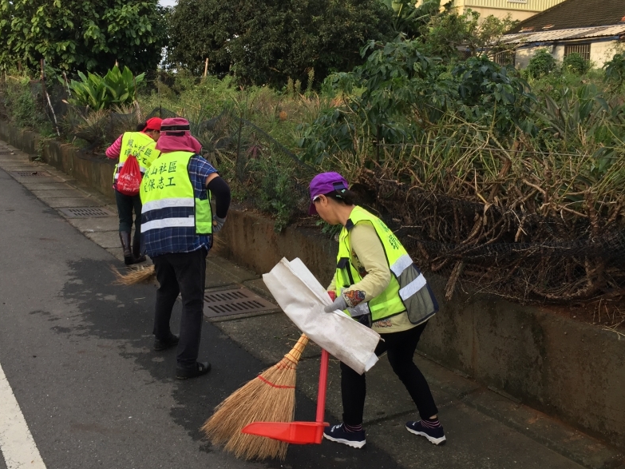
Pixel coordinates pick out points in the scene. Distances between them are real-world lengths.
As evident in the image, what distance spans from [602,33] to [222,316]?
1943 cm

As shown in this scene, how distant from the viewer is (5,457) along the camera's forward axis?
11.7 feet

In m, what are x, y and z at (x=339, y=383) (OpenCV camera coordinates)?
(0.18, 0.99, 4.73)

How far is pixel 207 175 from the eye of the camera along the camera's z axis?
461 centimetres

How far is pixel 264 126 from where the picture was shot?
8605mm

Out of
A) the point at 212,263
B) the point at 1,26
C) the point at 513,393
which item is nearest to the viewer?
the point at 513,393

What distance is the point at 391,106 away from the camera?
5.36m

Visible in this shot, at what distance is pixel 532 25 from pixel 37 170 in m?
20.3

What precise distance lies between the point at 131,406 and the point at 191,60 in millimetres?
16508

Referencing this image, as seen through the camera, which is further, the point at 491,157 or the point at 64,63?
the point at 64,63

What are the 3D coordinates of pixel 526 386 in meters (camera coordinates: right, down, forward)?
(1.28, 0.91, 4.33)

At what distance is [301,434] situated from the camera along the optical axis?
3596 mm

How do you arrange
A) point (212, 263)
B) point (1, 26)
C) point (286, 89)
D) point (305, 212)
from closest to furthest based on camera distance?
point (305, 212) < point (212, 263) < point (286, 89) < point (1, 26)

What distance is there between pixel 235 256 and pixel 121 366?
9.54ft

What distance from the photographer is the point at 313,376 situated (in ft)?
15.7

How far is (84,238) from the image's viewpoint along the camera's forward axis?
856cm

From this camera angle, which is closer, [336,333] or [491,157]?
[336,333]

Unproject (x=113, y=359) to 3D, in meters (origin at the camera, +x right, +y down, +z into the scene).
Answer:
(-1.40, 0.87, 4.95)

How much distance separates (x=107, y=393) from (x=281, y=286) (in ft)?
5.32

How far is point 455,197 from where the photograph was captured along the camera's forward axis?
4792 mm

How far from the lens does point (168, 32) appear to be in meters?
18.5

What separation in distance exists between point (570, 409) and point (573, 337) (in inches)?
16.8

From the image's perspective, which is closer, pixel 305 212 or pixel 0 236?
pixel 305 212
